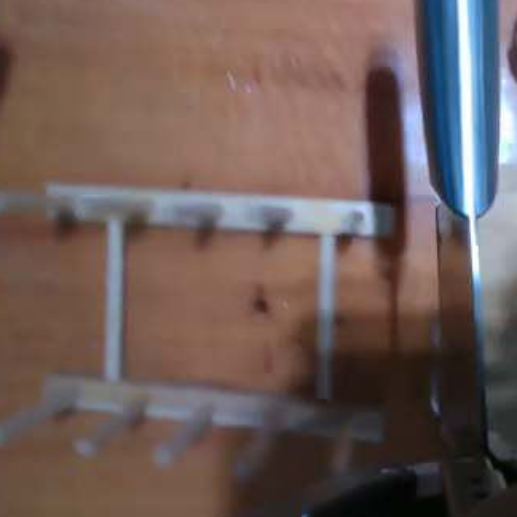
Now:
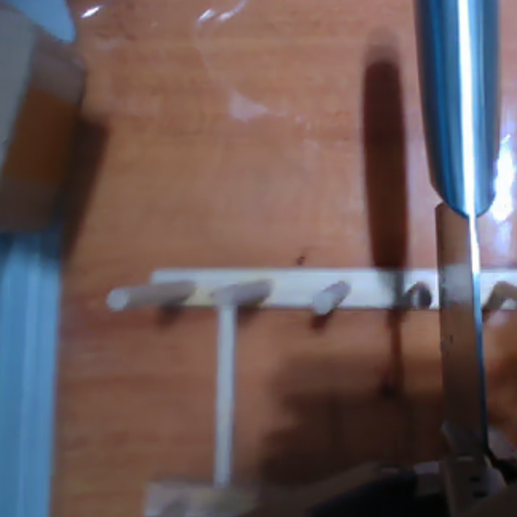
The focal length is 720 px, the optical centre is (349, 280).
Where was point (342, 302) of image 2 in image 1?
[222, 224]
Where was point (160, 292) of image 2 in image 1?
[41, 205]
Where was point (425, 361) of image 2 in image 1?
[295, 281]
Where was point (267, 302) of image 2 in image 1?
[152, 220]
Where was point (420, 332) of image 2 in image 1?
[290, 255]
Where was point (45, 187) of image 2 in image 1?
out of view
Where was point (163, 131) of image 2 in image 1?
[63, 60]
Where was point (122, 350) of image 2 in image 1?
[24, 258]
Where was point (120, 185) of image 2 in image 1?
[24, 108]
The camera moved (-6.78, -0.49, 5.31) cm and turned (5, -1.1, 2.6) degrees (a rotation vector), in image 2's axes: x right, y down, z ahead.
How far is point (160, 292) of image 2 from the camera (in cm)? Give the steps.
In image 1: (41, 205)
Lens distortion: small
Without the rotation = (41, 205) rotated by (-5, 1.1, -2.6) degrees = (57, 282)
Shift in x = 57 - 160 = -103 px
Pixels from centre = 57 - 349 = -292 px
Depth = (focal length × move right - pixels from centre × move ahead) / shift = (720 × (-6.78) - (-292) × 5.31) / (-103) = (-4881.6 - (-1550.52)) / (-103) = -3331.08 / (-103) = 32.3 cm
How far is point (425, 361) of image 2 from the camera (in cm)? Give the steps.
In image 1: (295, 281)
Lens distortion: small
Without the rotation = (295, 281) rotated by (-5, 1.1, -2.6) degrees = (310, 346)
Shift in x = 310 - 425 = -115 px
Pixels from centre = 310 - 349 = -39 px
Depth = (focal length × move right - pixels from centre × move ahead) / shift = (720 × (-6.78) - (-39) × 5.31) / (-115) = (-4881.6 - (-207.09)) / (-115) = -4674.51 / (-115) = 40.6 cm
